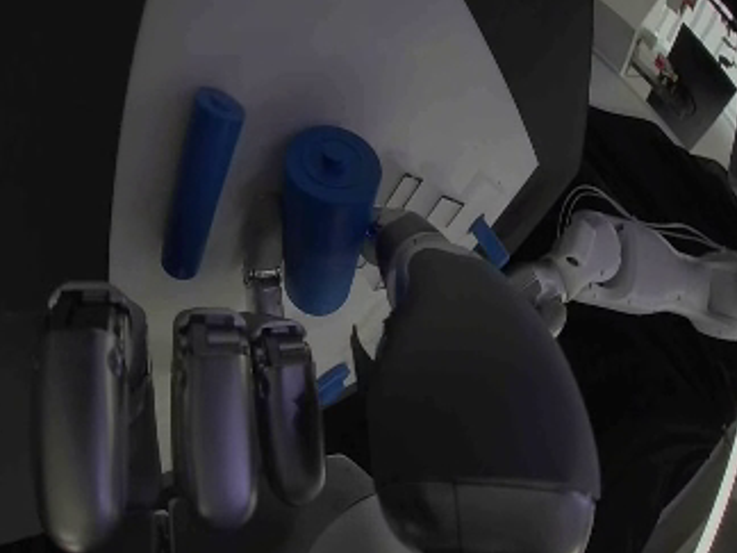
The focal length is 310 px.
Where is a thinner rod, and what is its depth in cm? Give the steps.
Location: (199, 180)
Endpoints: (171, 277), (223, 93)
Size in the image = √((223 − 171)² + (277 − 93)²) = 191 px
Real size ≈ 5.2 cm
Distance = focal length × real size / size in the image = 310 × 5.2 / 191 = 8.4 cm
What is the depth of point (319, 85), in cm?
9.4
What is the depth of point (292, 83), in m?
0.088
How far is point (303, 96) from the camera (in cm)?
9.4
